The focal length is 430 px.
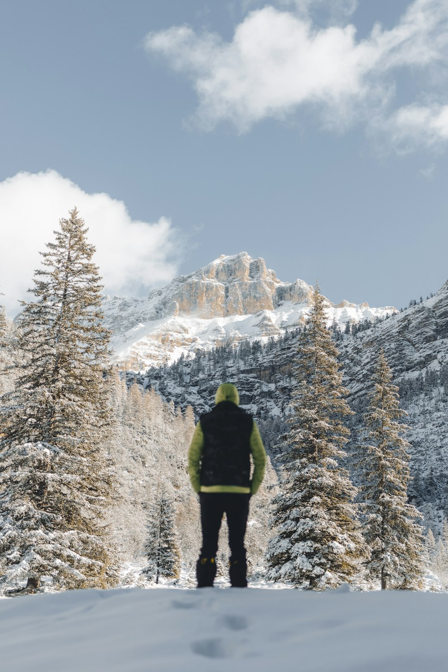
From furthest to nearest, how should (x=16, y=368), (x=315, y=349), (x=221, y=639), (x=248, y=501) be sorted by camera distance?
(x=315, y=349) → (x=16, y=368) → (x=248, y=501) → (x=221, y=639)

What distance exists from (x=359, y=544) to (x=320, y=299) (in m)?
9.35

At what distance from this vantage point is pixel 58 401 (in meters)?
12.1

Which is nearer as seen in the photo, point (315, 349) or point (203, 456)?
point (203, 456)

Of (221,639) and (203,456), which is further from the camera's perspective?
(203,456)

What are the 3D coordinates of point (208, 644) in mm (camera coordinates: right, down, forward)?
(-97, 1994, 2805)

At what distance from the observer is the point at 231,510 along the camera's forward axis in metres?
4.66

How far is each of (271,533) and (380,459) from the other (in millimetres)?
44939

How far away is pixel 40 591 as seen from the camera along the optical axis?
10594 mm

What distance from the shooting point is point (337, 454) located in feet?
49.9

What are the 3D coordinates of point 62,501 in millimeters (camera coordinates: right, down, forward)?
(-4382, 4504, 11805)

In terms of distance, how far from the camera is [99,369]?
13930 millimetres

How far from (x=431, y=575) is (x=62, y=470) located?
8182 centimetres

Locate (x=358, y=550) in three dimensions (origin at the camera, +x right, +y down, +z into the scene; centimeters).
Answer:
(430, 685, 1384)

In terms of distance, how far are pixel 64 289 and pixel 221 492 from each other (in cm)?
1091

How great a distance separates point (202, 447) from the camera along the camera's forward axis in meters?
4.98

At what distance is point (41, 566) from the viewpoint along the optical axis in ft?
34.7

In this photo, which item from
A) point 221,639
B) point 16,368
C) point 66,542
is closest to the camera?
point 221,639

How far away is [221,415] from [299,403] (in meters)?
11.4

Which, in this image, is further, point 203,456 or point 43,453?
point 43,453

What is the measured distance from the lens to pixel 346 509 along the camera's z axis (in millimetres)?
14438

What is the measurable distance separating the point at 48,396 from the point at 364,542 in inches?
446

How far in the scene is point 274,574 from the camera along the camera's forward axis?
13.6 meters
